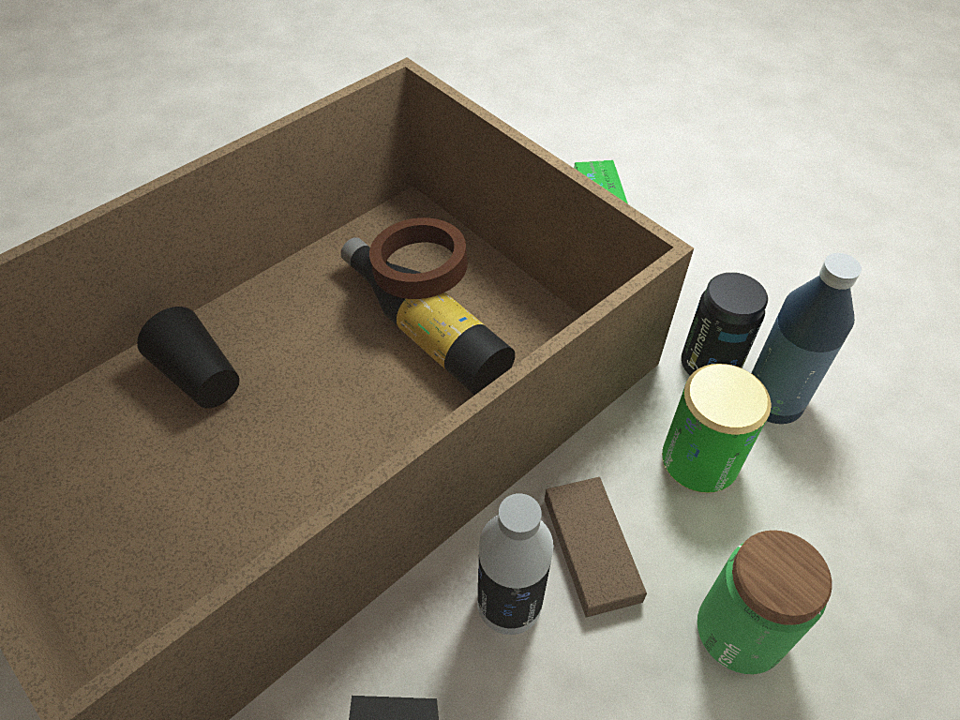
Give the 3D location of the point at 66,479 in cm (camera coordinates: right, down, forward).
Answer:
(-38.7, 11.2, 77.0)

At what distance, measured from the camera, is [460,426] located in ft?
2.023

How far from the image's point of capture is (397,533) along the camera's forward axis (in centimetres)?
65.7

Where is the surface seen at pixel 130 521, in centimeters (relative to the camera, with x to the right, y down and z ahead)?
(-31.6, 14.6, 74.5)

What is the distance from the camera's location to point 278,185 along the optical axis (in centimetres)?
87.5

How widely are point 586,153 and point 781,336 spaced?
1.434ft

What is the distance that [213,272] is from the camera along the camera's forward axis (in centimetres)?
88.5

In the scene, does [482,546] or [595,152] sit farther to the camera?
[595,152]

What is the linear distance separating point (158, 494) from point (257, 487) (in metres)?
0.090

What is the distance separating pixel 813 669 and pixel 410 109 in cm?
69.6

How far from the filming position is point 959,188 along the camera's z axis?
1.048 metres

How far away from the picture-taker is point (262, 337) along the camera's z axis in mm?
879

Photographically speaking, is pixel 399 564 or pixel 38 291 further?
pixel 38 291

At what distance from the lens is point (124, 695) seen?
51.0 centimetres

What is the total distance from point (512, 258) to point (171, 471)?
1.415 feet

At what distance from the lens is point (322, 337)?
0.880 metres

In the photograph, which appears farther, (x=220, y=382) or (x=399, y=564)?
(x=220, y=382)
